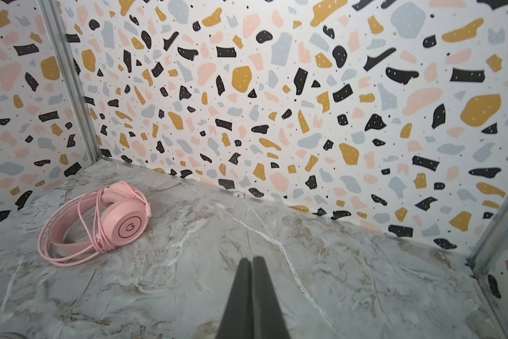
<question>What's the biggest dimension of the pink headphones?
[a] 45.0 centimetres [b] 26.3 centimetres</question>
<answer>[b] 26.3 centimetres</answer>
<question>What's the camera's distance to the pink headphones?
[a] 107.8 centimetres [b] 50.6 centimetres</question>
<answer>[b] 50.6 centimetres</answer>
